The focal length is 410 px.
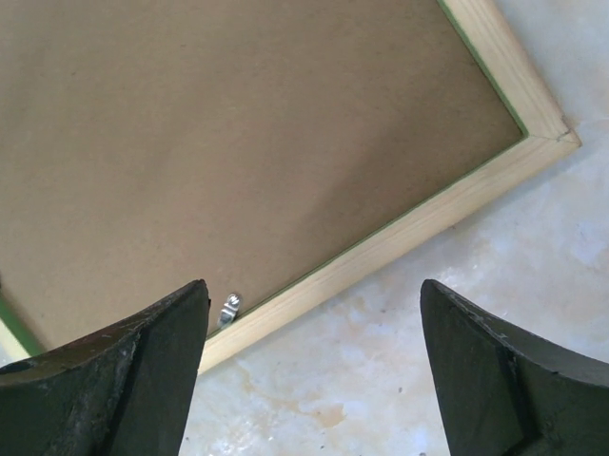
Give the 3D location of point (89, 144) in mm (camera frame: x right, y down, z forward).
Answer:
(-116, -45, 229)

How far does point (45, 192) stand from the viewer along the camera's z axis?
0.245 metres

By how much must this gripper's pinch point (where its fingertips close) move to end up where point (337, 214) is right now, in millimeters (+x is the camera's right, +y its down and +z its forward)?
(12, -28, 54)

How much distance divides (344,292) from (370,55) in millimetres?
119

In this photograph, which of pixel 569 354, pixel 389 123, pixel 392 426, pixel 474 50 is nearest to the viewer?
pixel 569 354

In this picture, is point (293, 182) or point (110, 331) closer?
point (110, 331)

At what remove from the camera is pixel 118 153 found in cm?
22.6

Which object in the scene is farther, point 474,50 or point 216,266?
point 216,266

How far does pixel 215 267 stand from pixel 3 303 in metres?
0.156

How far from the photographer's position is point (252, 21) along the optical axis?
7.50 inches

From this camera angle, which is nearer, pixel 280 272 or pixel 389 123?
pixel 389 123

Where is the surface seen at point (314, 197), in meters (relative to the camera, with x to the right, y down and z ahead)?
(0.005, -0.015, 0.203)

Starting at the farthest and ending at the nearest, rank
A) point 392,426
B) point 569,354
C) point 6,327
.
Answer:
point 6,327
point 392,426
point 569,354

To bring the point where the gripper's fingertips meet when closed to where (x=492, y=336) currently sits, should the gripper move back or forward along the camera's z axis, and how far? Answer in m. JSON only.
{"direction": "back", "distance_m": 0.059}

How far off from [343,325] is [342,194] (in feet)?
0.248

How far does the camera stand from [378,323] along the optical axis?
221 millimetres

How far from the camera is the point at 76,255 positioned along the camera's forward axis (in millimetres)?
250

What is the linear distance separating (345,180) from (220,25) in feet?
0.306

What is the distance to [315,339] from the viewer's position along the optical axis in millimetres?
234

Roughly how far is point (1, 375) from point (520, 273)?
0.200 meters

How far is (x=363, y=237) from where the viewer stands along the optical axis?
0.666ft

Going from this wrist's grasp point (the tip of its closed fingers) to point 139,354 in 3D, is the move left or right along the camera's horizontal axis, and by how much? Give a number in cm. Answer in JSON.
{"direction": "left", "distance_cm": 4.0}

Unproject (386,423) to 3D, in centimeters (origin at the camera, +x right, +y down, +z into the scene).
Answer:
(4.8, 11.3, 23.4)

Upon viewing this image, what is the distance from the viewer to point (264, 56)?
0.193m

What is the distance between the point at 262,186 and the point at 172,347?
112 mm

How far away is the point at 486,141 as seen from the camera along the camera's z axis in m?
0.176

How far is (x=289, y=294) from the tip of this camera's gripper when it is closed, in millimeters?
71
